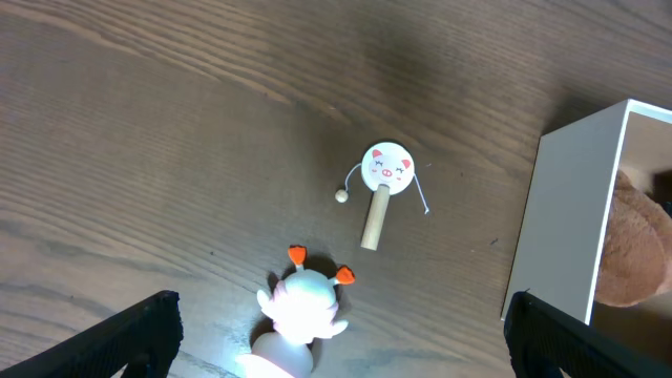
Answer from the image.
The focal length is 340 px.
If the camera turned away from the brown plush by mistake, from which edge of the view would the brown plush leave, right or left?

Right.

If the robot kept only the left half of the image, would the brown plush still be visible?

No.

